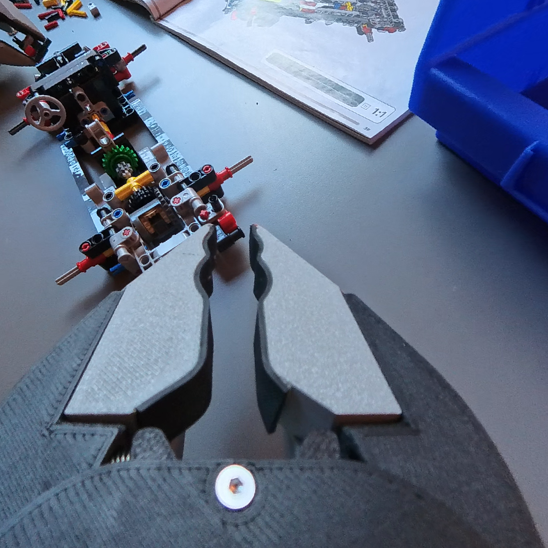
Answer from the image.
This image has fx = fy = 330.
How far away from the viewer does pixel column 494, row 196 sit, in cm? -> 18.3 cm
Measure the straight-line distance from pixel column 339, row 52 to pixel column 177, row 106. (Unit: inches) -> 5.0 in
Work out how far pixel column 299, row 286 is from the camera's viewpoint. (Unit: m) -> 0.100 m
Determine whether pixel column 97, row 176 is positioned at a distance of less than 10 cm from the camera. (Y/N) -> N
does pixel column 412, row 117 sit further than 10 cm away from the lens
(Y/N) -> Y
